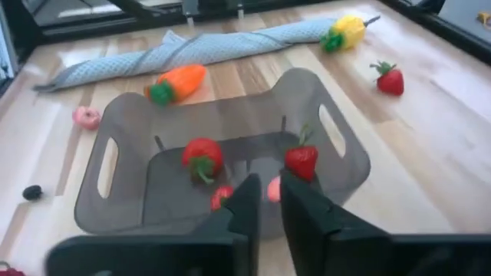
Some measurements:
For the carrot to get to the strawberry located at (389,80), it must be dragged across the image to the right.
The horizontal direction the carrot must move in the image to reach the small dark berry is left.
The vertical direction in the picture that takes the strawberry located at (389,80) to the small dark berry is down.
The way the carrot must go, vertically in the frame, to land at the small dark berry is down.
